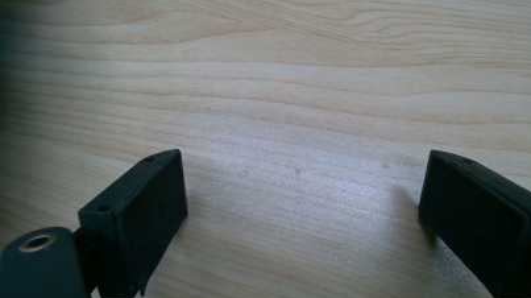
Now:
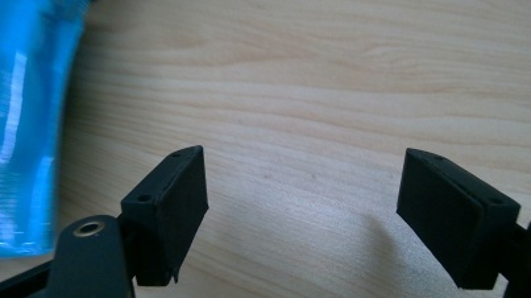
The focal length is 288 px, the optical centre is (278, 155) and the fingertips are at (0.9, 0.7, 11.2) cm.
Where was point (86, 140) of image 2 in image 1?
[18, 143]
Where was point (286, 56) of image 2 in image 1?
[258, 27]
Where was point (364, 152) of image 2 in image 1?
[354, 139]
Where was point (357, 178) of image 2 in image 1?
[348, 171]
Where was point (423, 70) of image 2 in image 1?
[415, 39]
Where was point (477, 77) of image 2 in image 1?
[475, 44]
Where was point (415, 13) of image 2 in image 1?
out of view
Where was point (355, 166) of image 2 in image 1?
[344, 157]
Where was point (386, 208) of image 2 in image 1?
[383, 205]
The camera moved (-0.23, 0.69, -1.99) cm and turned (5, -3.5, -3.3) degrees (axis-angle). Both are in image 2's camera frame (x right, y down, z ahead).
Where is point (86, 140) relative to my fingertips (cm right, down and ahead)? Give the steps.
Match in image 1: (18, 143)
Lens distortion: small
With the camera's turn undone = (18, 143) rotated by (-5, 3.5, 3.3) degrees = (49, 154)
Shift in x = 49 - 86 = -37 px
Pixels from centre = 49 - 278 = -229 px
Depth = (focal length * move right - pixels from centre * move ahead) / shift = (288 * (-0.23) - (-229) * (-1.99)) / (-37) = (-66.24 - 455.71) / (-37) = -521.95 / (-37) = 14.1 cm
Right of the camera = (x - centre x) * depth / focal length = (86 - 278) * 14.1 / 288 = -9.4 cm
Down from the camera = (y - centre y) * depth / focal length = (140 - 155) * 14.1 / 288 = -0.7 cm
From the fingertips = (right, down, depth) - fingertips = (-9.4, -0.7, 14.1) - (0.9, 0.7, 11.2) = (-10.3, -1.4, 2.9) cm
Is that point where the fingertips would close? no
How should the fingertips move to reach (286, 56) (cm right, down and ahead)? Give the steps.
Match in image 1: (258, 27)
Lens distortion: small
With the camera's turn undone = (258, 27) rotated by (-5, 3.5, 3.3) degrees = (282, 56)
Shift in x = 282 - 286 = -4 px, too small to triangulate
Estimated depth ≈ 16.6 cm
Right of the camera = (x - centre x) * depth / focal length = (286 - 278) * 16.6 / 288 = 0.5 cm
Down from the camera = (y - centre y) * depth / focal length = (56 - 155) * 16.6 / 288 = -5.7 cm
From the fingertips = (right, down, depth) - fingertips = (0.5, -5.7, 16.6) - (0.9, 0.7, 11.2) = (-0.4, -6.4, 5.4) cm
Is that point where the fingertips would close? no
